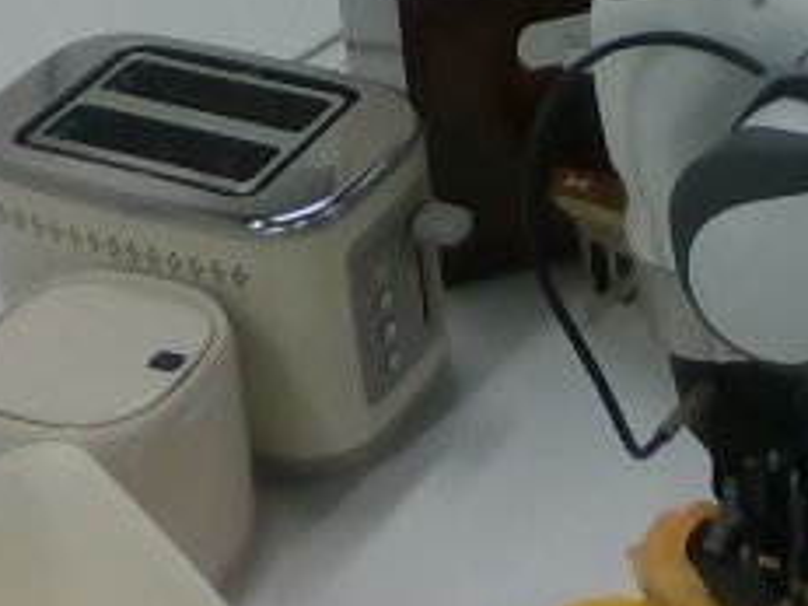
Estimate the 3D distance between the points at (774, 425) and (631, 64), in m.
0.18
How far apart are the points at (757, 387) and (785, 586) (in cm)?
11.9
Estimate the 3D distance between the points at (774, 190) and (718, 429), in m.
0.22
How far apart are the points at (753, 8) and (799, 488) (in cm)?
24.7
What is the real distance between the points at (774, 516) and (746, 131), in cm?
25.3
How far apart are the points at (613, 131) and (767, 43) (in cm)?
7.9
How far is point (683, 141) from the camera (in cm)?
86.8
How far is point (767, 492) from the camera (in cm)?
96.4
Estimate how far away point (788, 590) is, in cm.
98.9
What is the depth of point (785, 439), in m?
0.94
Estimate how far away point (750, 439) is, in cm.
94.0
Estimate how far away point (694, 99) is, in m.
0.86
